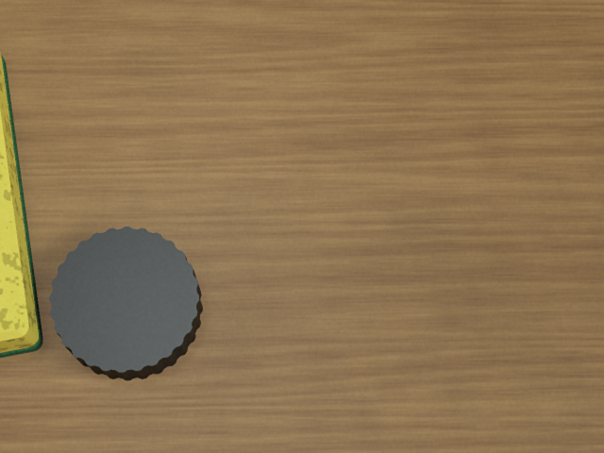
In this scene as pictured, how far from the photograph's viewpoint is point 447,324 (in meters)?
0.39

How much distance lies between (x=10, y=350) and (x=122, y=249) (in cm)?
4.7

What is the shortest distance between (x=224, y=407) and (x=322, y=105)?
0.11 meters

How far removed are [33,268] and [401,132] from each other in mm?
131

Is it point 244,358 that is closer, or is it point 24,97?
point 244,358

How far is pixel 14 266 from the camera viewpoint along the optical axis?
14.69 inches

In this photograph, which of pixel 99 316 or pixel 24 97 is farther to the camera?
pixel 24 97

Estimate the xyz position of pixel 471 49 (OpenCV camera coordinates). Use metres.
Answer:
(0.059, -0.061, 0.422)

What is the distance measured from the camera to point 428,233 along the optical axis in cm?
40.2

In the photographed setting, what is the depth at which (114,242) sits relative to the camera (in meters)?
0.39

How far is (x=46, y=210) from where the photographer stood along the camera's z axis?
0.40m

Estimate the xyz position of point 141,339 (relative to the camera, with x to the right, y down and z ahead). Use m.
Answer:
(-0.050, 0.035, 0.377)

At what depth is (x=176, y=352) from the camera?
0.38 metres

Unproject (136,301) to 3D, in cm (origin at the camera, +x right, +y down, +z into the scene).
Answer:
(-5.2, 2.3, 38.0)

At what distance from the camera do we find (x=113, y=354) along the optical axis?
375 mm

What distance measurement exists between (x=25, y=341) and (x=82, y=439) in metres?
0.04

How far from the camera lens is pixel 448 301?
1.298ft

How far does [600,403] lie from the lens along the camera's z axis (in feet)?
1.27

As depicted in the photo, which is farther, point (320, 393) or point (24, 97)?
point (24, 97)

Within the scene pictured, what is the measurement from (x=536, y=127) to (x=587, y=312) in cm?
6.6
